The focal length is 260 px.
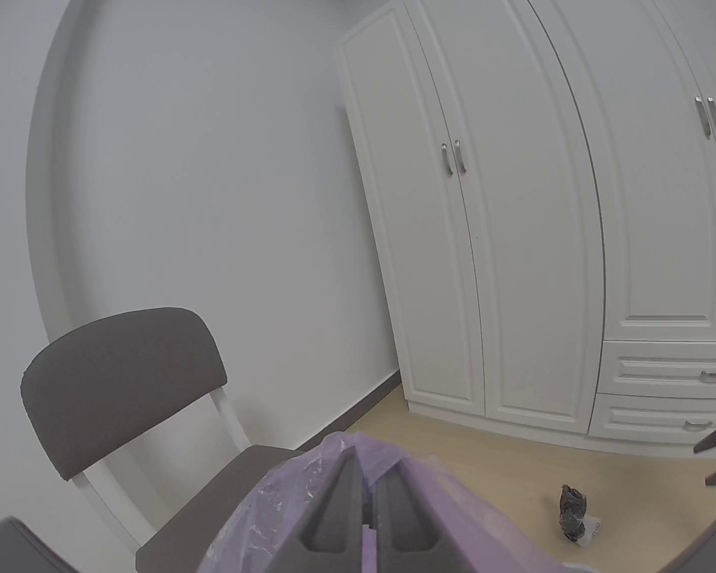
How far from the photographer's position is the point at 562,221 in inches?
23.98

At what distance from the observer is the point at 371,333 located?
133.0 cm

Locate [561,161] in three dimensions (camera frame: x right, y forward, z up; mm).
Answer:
(552, 569, 359)

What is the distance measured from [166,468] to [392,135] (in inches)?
54.27

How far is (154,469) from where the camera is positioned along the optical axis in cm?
56.4

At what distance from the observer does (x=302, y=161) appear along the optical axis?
1083 mm

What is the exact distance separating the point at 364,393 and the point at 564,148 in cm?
129.3

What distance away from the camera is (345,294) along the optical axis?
1.219 metres

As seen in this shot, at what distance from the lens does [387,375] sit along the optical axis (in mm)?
1417

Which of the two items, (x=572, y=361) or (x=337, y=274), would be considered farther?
(x=337, y=274)

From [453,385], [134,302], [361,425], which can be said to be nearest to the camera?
[134,302]

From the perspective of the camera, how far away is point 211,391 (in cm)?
51.1

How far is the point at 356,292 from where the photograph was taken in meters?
1.272

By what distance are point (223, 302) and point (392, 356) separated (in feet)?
3.190

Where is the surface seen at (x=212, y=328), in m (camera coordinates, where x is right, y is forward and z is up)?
(-0.475, 0.780, -0.128)

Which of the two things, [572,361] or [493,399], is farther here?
[493,399]

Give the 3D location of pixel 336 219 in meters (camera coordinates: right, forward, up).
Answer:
(-0.102, 1.208, 0.314)

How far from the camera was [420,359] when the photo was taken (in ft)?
3.494

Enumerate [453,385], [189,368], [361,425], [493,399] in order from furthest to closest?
[361,425], [453,385], [493,399], [189,368]

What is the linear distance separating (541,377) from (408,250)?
66.0cm

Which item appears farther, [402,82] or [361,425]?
[361,425]

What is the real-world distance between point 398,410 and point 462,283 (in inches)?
29.81

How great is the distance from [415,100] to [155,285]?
3.398 feet
